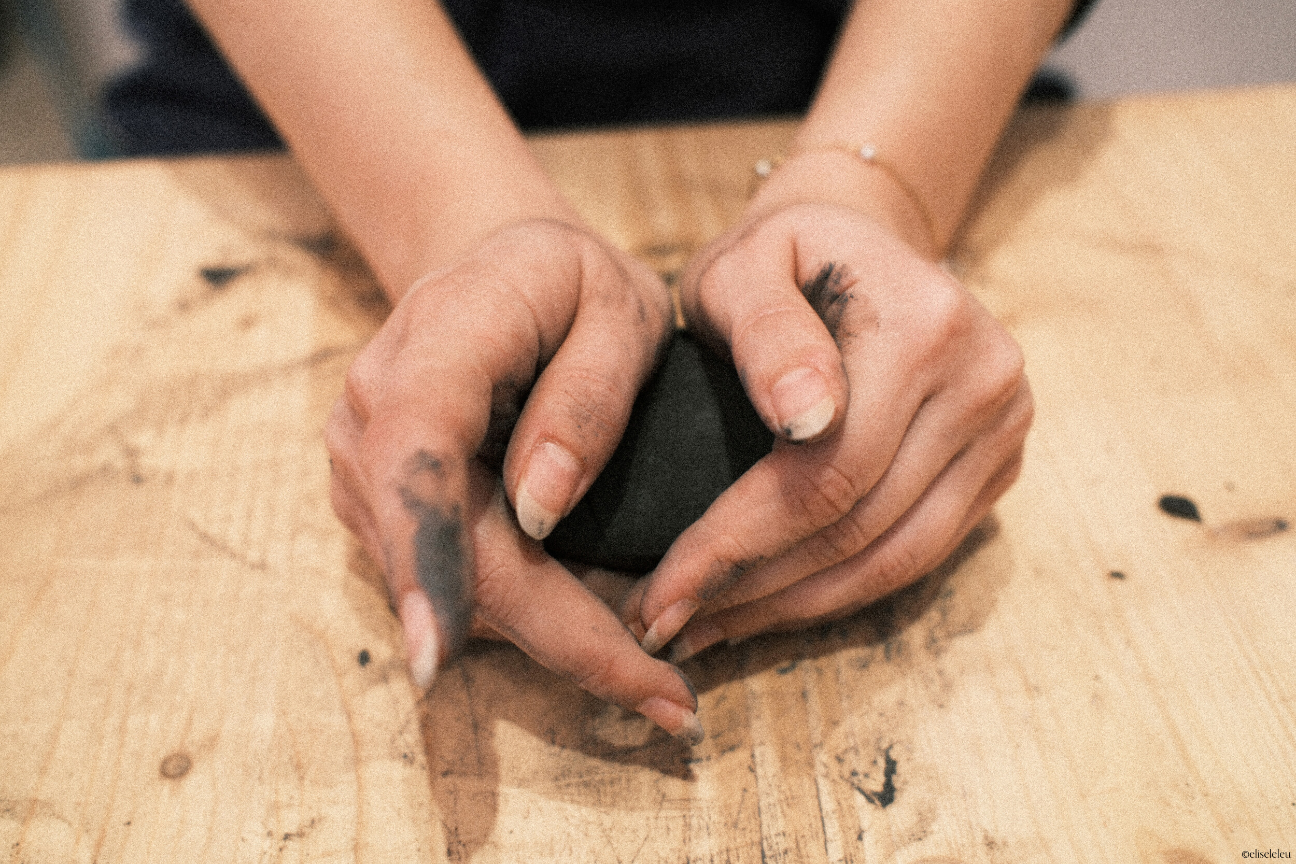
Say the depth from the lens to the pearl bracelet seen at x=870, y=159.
329 mm
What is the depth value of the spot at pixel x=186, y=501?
307 mm
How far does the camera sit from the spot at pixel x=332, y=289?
360 mm
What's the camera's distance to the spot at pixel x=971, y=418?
262 mm
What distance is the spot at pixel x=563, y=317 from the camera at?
262 mm
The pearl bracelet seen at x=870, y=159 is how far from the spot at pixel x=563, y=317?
128 mm
